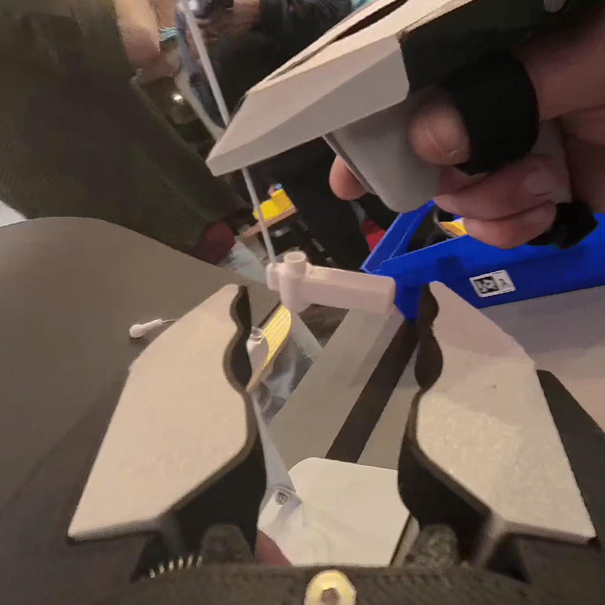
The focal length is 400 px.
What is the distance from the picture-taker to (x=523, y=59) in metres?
0.113

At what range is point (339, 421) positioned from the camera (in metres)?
0.459

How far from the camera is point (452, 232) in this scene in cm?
48.0

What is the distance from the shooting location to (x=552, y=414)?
0.244ft

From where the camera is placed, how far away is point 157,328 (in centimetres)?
32.0

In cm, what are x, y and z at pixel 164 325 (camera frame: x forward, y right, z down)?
(30.8, -10.1, 1.8)

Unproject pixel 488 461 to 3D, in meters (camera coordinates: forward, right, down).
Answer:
(0.066, 0.032, 0.028)

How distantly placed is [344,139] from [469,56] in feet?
0.133

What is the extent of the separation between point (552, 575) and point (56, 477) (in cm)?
7.7

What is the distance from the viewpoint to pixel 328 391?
1.726 feet

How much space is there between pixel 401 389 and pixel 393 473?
0.112 m

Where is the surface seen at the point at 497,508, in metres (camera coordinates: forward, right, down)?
(0.059, 0.030, 0.032)

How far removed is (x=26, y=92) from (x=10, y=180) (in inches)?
6.25

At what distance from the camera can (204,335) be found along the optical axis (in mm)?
102

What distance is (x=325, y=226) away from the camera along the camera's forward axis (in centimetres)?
147.5

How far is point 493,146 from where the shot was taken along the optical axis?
118 millimetres
